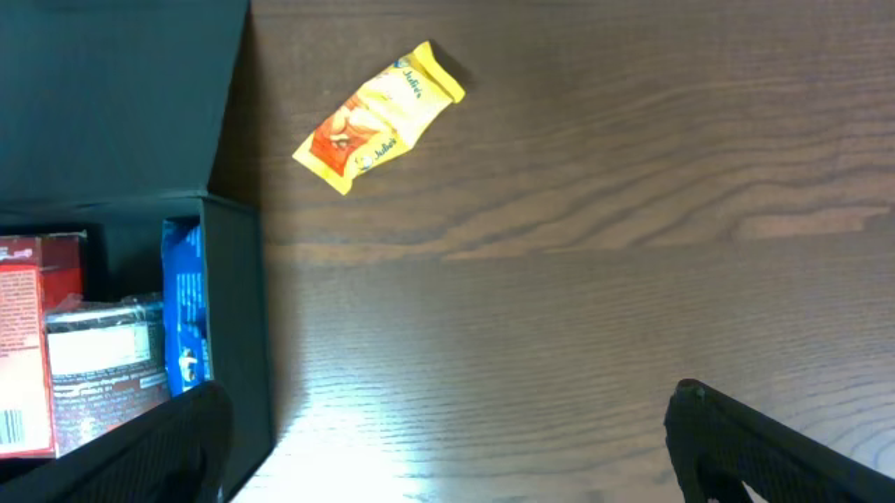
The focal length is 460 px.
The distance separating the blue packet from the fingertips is 10.2 in.
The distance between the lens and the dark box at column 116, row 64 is 12.4 in.
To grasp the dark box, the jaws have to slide left.
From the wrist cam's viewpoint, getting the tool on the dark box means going up.
